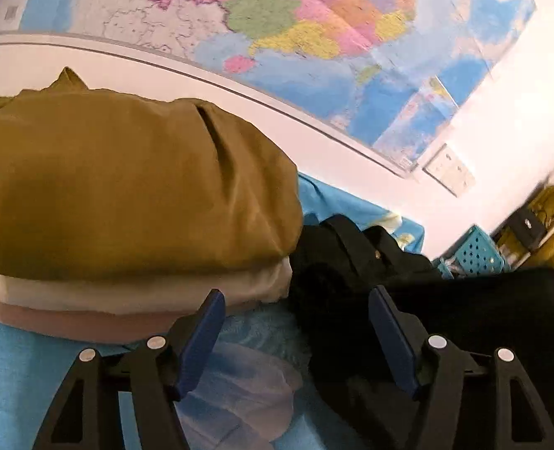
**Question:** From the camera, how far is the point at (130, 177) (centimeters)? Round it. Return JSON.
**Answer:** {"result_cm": 15}

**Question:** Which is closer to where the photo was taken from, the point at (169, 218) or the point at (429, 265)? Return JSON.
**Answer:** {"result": "point at (169, 218)"}

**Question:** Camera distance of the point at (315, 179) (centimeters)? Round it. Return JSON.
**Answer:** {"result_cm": 45}

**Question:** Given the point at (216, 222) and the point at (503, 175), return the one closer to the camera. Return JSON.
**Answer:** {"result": "point at (216, 222)"}

